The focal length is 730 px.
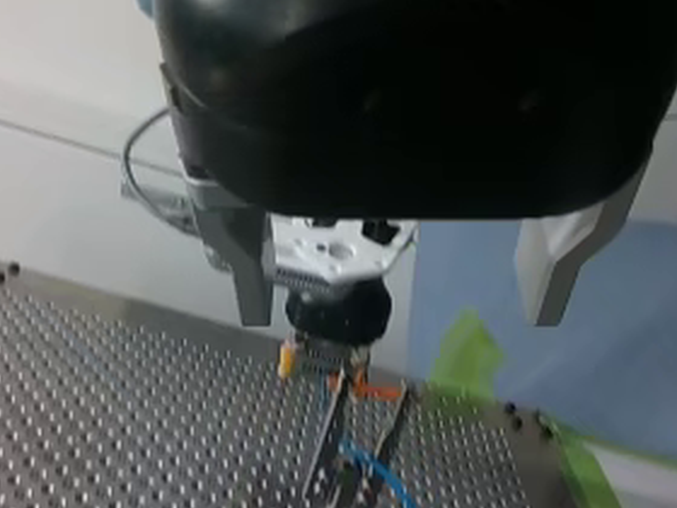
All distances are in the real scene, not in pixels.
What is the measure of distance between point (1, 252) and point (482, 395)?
800 millimetres

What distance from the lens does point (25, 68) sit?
4.252 feet

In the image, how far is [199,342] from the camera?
66.0 cm

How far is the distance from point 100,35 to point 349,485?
115.6 cm

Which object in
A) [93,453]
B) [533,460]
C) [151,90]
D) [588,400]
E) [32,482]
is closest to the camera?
[32,482]

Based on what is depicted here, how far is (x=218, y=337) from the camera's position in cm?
68.1

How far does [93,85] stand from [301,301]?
972mm

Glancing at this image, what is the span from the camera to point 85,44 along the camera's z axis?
1284 mm

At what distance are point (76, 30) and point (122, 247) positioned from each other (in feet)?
1.343

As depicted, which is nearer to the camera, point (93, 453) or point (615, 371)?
point (93, 453)

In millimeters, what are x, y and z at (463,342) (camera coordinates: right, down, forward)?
(122, 87, 717)

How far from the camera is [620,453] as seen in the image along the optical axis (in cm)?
70.5

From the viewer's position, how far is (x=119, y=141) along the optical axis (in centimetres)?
115.7

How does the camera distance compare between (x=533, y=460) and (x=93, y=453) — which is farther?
(x=533, y=460)

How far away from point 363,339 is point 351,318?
0.022 meters

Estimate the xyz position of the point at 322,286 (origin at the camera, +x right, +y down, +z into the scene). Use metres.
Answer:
(-0.009, 0.018, 0.399)

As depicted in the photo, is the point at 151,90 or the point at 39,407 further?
the point at 151,90

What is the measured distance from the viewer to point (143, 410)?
532 millimetres

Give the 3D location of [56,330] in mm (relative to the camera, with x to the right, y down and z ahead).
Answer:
(-233, 63, 609)

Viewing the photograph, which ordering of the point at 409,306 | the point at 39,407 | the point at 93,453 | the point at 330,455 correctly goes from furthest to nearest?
the point at 409,306, the point at 39,407, the point at 93,453, the point at 330,455

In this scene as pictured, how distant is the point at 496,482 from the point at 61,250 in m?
0.816

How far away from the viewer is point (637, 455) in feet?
2.345

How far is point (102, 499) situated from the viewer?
430mm
